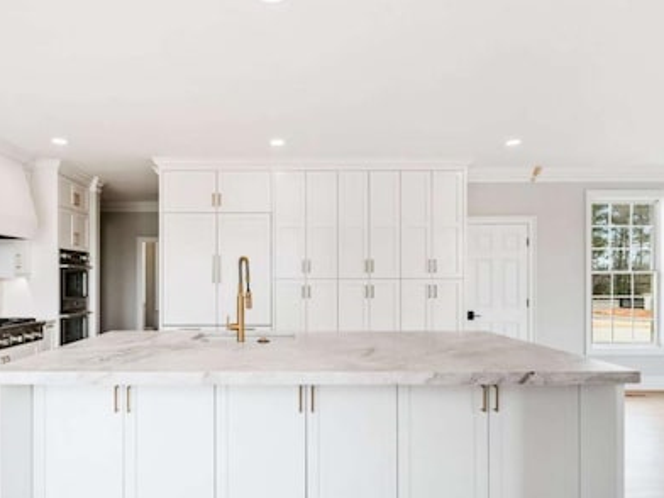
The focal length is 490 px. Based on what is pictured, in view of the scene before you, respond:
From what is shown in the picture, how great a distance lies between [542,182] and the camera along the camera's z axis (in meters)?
6.04

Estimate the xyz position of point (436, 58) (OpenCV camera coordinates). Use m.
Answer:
(0.56, -1.05, 2.82)

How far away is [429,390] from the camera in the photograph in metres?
2.40

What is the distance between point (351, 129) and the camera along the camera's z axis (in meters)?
4.12

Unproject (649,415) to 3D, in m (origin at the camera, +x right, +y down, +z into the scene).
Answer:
(2.94, 1.56, 4.82)

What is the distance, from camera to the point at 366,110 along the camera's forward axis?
3673mm

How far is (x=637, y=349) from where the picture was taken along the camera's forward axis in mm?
5985

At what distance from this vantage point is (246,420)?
231 cm

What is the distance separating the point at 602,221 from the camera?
20.2ft

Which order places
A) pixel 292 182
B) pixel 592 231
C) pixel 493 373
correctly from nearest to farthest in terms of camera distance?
pixel 493 373
pixel 292 182
pixel 592 231

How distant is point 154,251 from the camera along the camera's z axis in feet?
26.7

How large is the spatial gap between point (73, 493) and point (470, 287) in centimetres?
466

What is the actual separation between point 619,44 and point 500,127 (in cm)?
146

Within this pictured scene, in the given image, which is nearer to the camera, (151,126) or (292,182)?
(151,126)

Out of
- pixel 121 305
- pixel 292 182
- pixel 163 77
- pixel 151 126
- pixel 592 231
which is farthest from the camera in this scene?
pixel 121 305

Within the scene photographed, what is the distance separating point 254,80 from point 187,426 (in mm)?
2031

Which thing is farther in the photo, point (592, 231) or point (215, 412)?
point (592, 231)

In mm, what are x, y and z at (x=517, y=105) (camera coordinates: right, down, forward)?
(1295, -1009, 3657)

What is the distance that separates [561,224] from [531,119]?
245 cm

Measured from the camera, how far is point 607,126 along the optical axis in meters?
4.21

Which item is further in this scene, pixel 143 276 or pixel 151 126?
pixel 143 276

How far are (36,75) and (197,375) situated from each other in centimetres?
214

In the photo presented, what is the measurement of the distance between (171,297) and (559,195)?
4.57 metres
